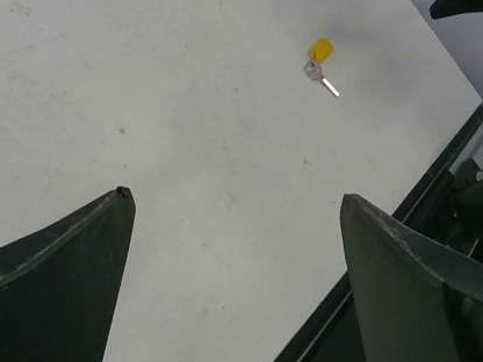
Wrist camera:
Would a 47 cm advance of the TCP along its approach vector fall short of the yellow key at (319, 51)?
nope

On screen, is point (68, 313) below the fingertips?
yep

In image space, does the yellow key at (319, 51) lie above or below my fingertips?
above

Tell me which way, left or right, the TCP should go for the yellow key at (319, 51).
right

